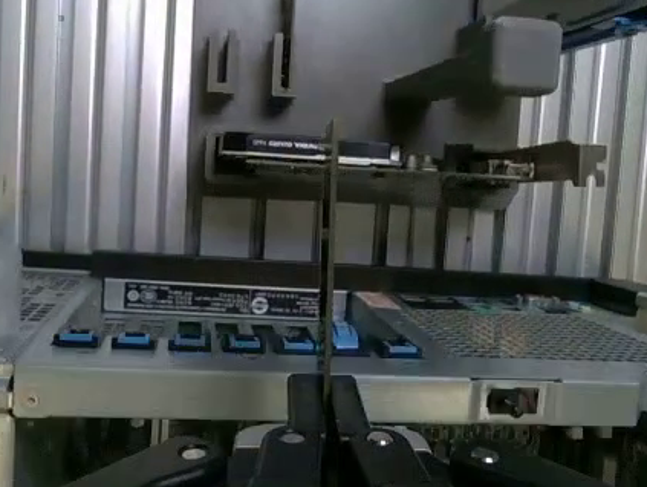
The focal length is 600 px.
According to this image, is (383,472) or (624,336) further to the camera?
(624,336)

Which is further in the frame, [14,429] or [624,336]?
[624,336]

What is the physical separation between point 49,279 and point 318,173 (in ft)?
0.514

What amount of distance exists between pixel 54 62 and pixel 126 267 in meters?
0.125

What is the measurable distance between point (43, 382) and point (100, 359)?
2.0cm

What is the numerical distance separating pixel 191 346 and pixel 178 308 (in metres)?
0.131

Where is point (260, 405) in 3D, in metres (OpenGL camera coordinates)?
(-0.022, -0.055, -0.206)

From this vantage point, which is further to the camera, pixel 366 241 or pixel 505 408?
pixel 366 241

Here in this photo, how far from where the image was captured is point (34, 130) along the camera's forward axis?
1.087 ft

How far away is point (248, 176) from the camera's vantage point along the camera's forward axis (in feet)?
1.168

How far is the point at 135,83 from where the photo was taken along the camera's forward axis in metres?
0.341

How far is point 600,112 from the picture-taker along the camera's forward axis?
413 mm

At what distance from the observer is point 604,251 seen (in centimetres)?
42.4

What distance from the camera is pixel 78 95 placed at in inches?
13.19

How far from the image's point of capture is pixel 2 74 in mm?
324

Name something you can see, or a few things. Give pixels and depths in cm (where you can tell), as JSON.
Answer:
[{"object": "grey parts tray", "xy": [288, 28], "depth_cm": 34.2}, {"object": "ram", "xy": [329, 259]}]

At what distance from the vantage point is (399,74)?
0.370 metres

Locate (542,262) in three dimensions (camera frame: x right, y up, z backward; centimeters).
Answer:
(14.5, -1.2, -41.5)
